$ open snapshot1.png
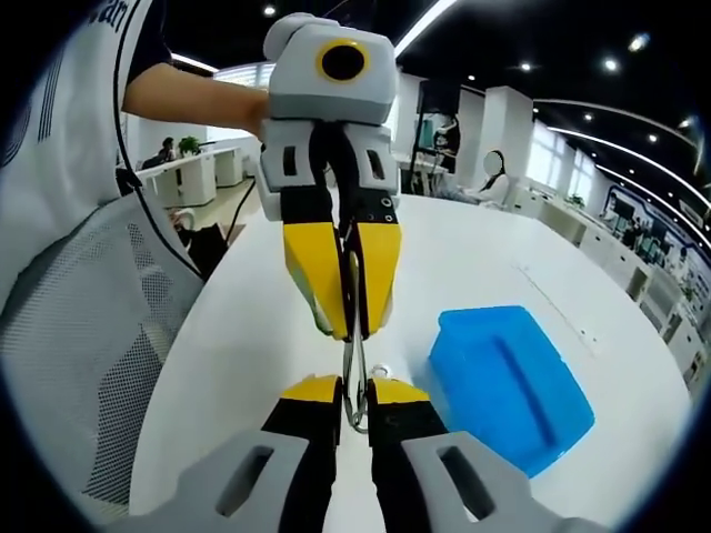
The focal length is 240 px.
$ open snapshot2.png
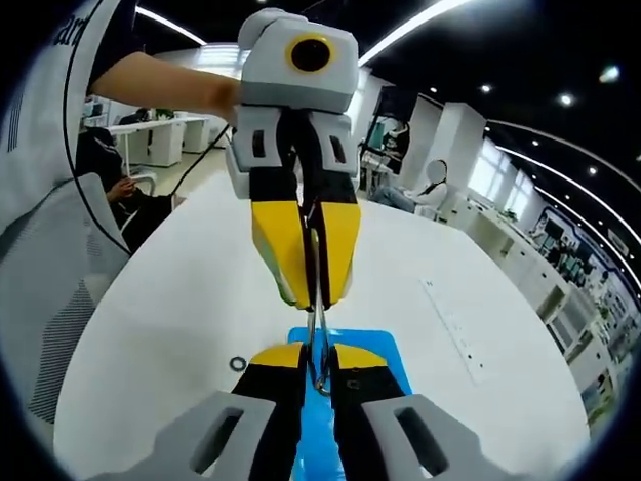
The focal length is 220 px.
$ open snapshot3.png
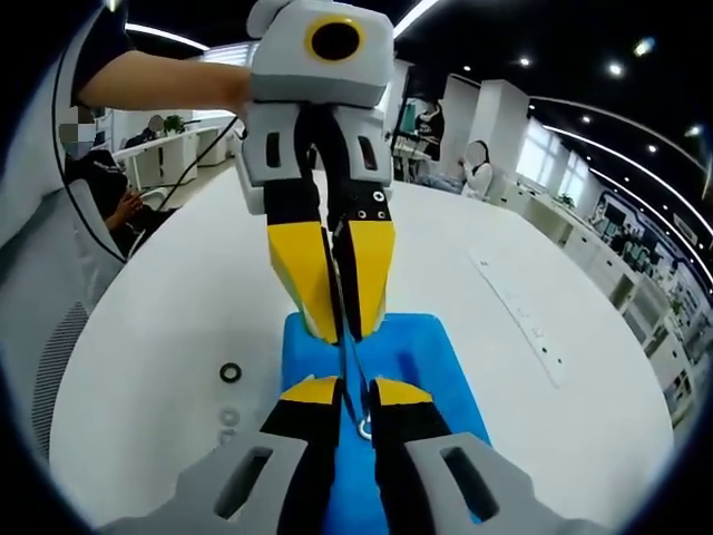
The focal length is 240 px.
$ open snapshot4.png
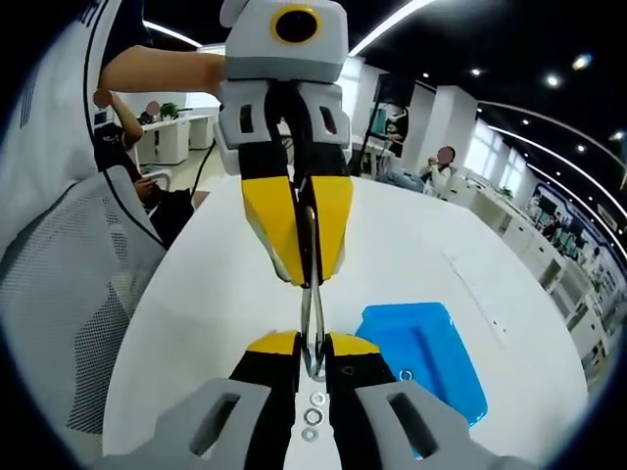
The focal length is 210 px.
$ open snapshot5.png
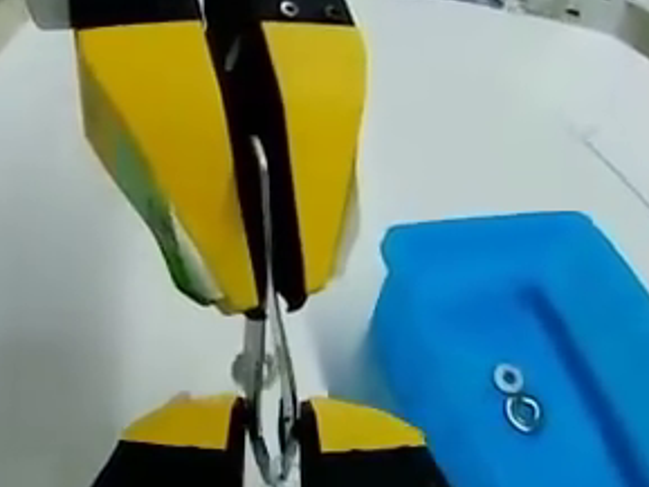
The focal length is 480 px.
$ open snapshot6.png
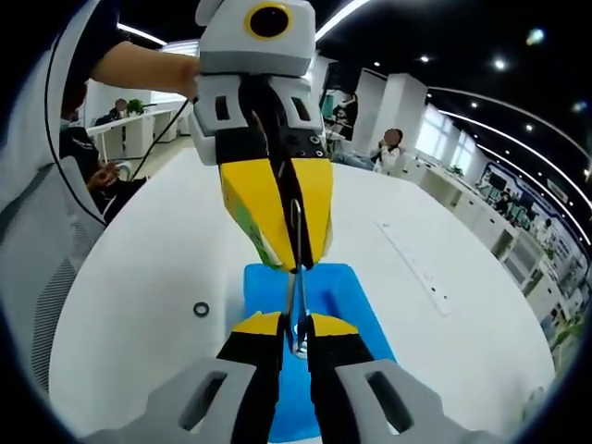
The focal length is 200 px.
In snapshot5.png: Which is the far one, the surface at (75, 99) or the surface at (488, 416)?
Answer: surface at (75, 99)
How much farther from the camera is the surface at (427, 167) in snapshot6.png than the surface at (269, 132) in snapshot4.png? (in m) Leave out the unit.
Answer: 2.444
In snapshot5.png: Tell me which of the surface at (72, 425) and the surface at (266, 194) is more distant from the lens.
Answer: surface at (72, 425)
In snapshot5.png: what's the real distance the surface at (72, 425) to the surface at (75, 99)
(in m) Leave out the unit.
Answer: 0.269
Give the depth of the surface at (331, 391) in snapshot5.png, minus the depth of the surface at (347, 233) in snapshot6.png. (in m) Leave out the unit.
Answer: -0.187
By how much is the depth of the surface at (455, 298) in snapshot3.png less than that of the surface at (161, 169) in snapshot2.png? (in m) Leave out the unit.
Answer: 2.188
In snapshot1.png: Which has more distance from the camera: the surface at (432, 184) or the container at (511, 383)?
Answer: surface at (432, 184)
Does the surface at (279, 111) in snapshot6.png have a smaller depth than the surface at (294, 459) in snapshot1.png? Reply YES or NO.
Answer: NO
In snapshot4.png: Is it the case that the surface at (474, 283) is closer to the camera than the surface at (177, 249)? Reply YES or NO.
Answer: NO
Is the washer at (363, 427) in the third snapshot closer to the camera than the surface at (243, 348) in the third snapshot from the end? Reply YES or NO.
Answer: YES
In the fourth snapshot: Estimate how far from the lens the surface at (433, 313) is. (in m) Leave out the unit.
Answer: 0.227
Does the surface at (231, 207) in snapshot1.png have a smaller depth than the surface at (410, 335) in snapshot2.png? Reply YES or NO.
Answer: NO
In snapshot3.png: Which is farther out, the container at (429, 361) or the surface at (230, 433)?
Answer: container at (429, 361)
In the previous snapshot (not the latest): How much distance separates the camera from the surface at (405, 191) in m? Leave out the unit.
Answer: 0.300
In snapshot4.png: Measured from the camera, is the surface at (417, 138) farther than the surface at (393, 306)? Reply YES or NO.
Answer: YES
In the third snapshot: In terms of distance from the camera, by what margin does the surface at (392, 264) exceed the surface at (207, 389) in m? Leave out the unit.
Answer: 0.192
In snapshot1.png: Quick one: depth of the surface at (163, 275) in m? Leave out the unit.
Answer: 0.216
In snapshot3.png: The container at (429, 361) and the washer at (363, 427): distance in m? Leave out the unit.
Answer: 0.075
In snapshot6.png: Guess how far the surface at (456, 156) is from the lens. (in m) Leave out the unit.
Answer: 4.236
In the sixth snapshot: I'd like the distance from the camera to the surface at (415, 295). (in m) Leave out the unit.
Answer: 0.268
